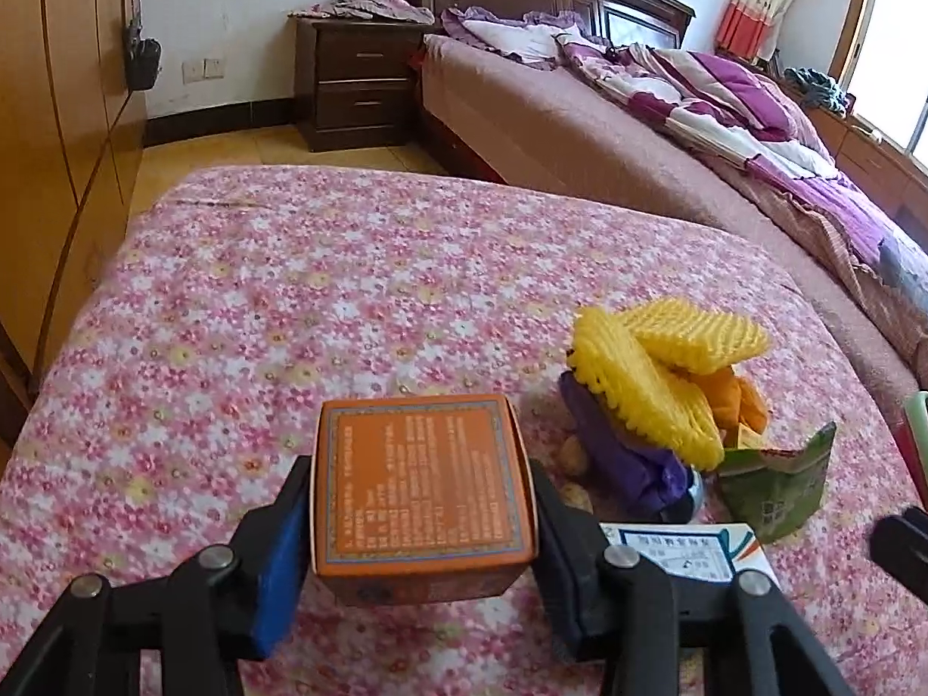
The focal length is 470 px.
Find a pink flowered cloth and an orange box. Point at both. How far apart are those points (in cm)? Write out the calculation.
Pink flowered cloth: at (263, 294), depth ~ 23.1 cm
Orange box: at (423, 495), depth ~ 9.7 cm
Difference in the image plane ~ 10.3 cm
Depth difference = 23.1 - 9.7 = 13.4 cm
Straight-line distance = sqrt(difference in the image plane**2 + depth difference**2) = sqrt(10.3**2 + 13.4**2) = 16.9 cm
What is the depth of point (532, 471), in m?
0.106
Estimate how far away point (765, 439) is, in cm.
20.8
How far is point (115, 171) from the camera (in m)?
0.929
